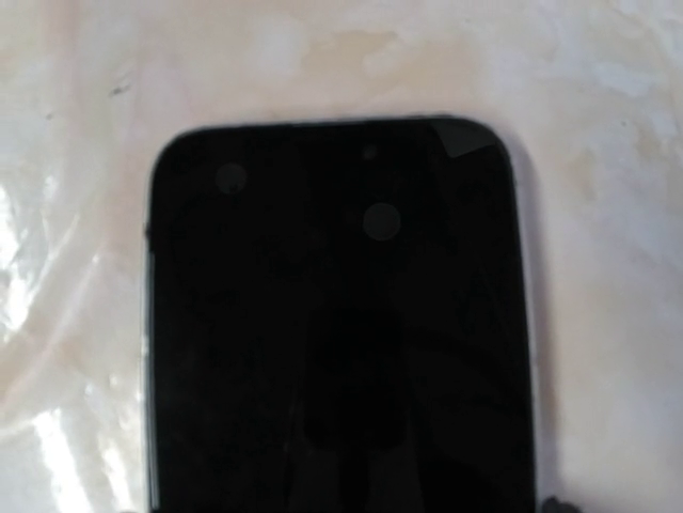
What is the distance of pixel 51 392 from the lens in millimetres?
104

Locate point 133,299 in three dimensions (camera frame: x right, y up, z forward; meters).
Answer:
(-0.041, -0.009, 0.108)

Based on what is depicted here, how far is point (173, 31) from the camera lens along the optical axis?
12.1 centimetres

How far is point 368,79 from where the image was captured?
4.57 inches

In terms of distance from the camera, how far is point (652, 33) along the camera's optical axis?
117 millimetres

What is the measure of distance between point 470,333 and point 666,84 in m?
0.080

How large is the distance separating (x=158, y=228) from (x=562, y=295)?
0.264 feet

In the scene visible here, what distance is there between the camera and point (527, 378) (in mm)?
94

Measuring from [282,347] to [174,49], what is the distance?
2.92 inches

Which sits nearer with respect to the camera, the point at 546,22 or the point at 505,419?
the point at 505,419

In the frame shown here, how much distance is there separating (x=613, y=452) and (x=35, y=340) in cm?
12.1

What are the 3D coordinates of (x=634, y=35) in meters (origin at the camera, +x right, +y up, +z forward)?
(0.073, 0.054, 0.117)

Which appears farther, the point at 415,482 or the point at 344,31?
the point at 344,31

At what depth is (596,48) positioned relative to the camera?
0.382 feet

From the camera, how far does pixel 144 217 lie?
0.110 meters

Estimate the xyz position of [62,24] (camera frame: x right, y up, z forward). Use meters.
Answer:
(-0.069, 0.059, 0.123)

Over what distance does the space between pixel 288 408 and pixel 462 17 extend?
0.094 metres

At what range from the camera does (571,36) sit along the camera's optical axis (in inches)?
4.61

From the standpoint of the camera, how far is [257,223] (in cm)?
9.8

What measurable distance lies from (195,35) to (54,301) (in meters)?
0.068
